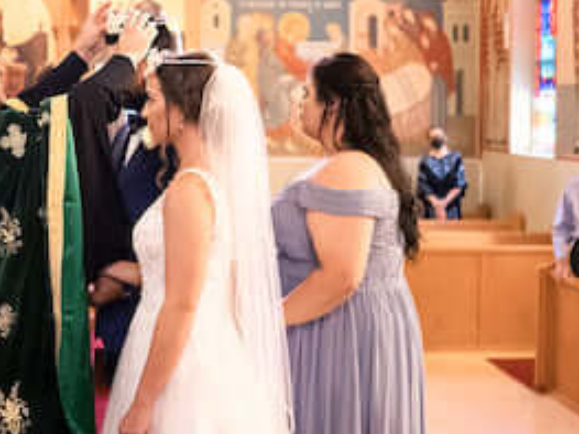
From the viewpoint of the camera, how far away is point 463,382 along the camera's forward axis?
27.2 feet

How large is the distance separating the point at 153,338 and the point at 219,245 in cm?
28

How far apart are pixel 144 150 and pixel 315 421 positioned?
49.6 inches

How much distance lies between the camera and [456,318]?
31.2 ft

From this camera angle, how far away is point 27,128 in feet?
10.6

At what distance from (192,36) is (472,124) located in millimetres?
3840

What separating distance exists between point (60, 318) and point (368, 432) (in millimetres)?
978

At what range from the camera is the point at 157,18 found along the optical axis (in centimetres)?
356

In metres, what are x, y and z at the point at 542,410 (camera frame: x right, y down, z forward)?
(1.58, 1.22, 7.49)

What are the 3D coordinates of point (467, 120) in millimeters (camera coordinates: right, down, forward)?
(2311, -1269, 15361)

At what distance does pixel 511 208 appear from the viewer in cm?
1426

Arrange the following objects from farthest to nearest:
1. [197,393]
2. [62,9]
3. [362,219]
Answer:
[62,9]
[362,219]
[197,393]

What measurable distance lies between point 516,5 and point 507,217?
2.54m

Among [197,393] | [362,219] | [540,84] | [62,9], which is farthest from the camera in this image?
[540,84]

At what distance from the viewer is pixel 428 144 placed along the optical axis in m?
15.3

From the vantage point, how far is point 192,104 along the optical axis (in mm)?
2842

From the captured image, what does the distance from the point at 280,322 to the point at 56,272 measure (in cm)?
68

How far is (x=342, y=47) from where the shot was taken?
15.1 meters

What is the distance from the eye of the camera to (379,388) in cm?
344

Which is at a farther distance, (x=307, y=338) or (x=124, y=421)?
(x=307, y=338)

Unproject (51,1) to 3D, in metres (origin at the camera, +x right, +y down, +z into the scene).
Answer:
(-2.39, -2.18, 11.35)

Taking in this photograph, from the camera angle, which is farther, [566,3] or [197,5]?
[197,5]

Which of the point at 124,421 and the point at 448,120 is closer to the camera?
the point at 124,421
